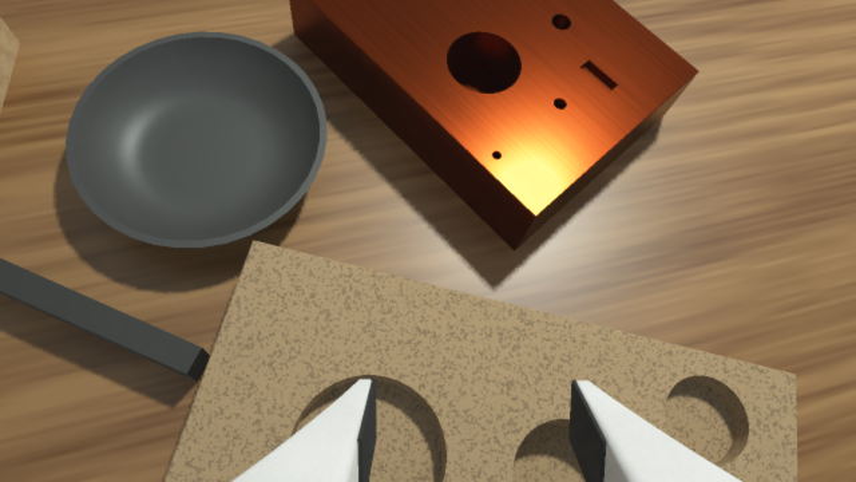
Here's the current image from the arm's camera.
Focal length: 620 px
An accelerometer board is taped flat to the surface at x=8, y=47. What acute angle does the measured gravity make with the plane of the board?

0°

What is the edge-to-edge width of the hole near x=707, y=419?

1.3 in

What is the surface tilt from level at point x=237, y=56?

50°

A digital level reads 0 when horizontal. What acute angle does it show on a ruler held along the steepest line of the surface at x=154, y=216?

37°

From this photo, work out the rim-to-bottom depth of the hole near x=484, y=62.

1.0 in

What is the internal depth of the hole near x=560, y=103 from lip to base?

0.2 in

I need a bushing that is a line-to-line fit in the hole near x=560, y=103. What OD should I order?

0.2 in

